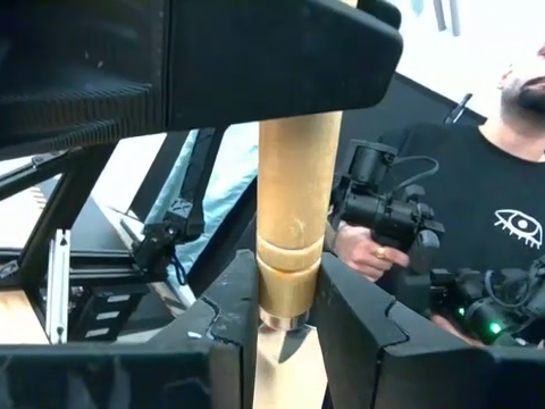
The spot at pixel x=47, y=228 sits 19.1 inches from the camera.
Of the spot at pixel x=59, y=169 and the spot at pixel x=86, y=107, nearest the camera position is the spot at pixel x=86, y=107.
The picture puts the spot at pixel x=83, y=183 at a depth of 18.8 inches.
